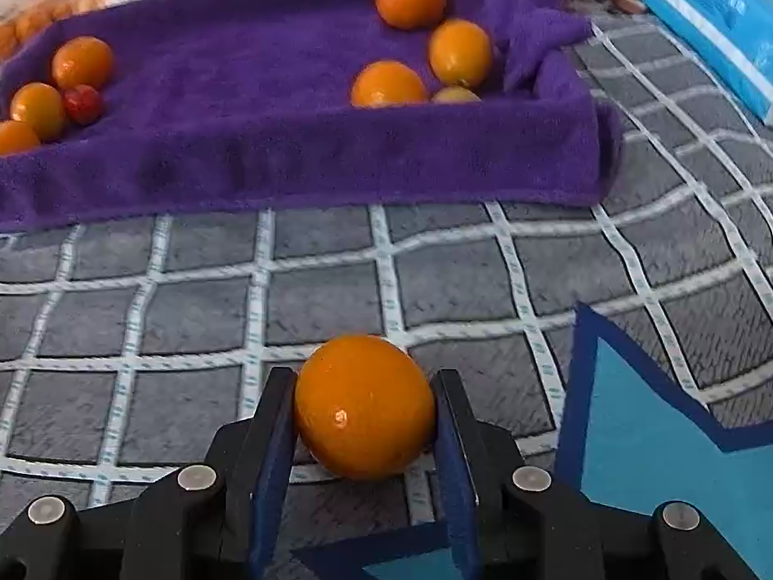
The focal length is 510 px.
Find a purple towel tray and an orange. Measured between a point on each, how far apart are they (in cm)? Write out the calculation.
Purple towel tray: at (274, 166), depth ≈ 17.8 cm
Orange: at (365, 407), depth ≈ 10.0 cm
Offset across the image ≈ 7.1 cm
Depth offset = 17.8 - 10.0 = 7.8 cm
Straight-line distance = sqrt(offset across the image^2 + depth offset^2) = sqrt(7.1^2 + 7.8^2) = 10.5 cm
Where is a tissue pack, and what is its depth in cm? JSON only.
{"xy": [756, 35], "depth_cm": 19.4}
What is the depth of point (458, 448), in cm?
8.6
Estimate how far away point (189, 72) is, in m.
0.278
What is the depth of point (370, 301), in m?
0.158
